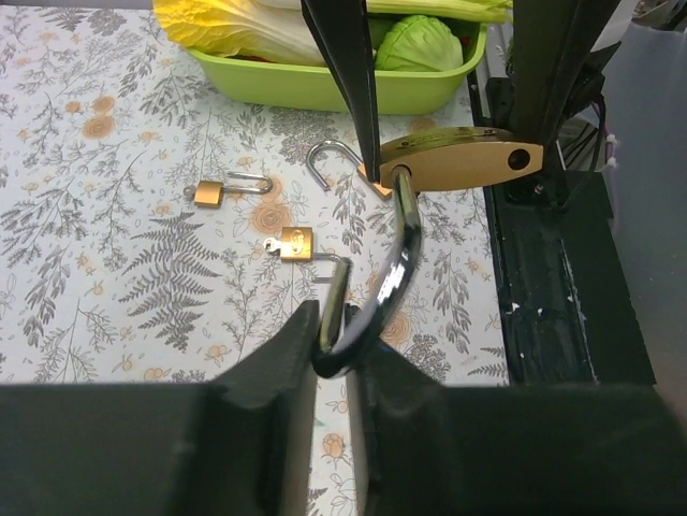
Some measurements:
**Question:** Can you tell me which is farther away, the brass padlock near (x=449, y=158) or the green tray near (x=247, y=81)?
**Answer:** The green tray.

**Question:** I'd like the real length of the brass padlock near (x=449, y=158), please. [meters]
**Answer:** 0.057 m.

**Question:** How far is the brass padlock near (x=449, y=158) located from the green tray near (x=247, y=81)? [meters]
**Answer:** 0.402 m.

